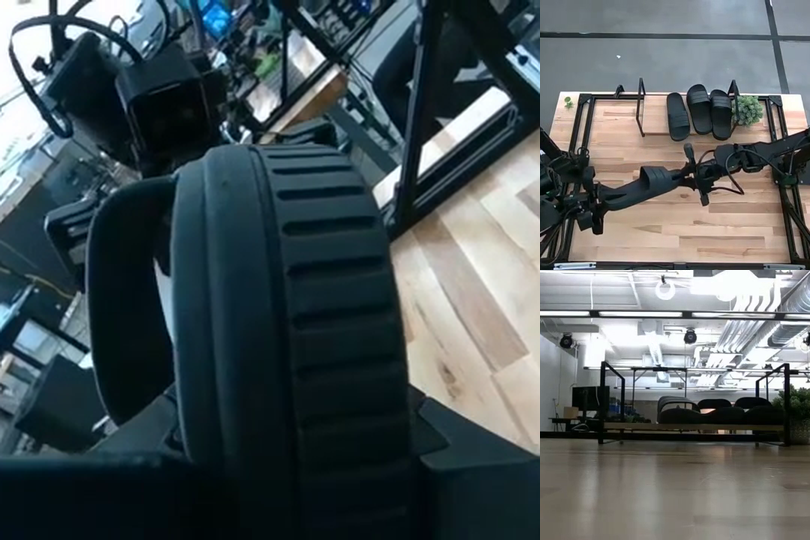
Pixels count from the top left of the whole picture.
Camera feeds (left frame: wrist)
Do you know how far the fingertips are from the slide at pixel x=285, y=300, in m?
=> About 0.047 m.
